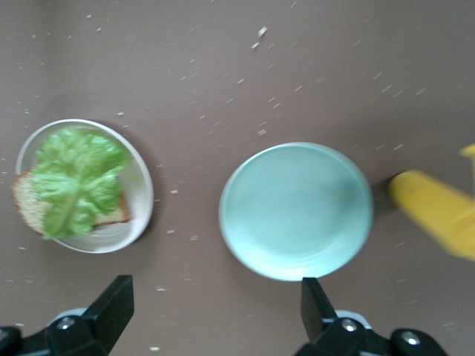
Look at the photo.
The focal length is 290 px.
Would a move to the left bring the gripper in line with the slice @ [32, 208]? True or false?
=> True
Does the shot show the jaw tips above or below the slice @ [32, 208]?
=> Below
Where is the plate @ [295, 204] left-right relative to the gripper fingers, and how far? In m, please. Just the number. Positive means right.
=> 0.091
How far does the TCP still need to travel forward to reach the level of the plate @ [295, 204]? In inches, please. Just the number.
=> 9.3
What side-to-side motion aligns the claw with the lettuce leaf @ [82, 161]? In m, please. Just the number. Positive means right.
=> -0.199
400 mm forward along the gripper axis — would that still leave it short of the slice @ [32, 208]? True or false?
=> False
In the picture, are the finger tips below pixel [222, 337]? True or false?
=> False
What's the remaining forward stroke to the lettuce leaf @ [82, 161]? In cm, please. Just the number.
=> 23.0
